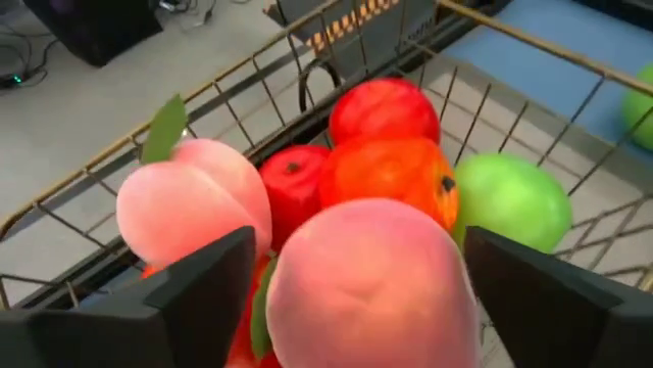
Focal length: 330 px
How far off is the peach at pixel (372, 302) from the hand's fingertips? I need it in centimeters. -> 2.2
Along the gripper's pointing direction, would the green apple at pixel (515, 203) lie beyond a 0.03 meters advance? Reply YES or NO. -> YES
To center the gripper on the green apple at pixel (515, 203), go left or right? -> right
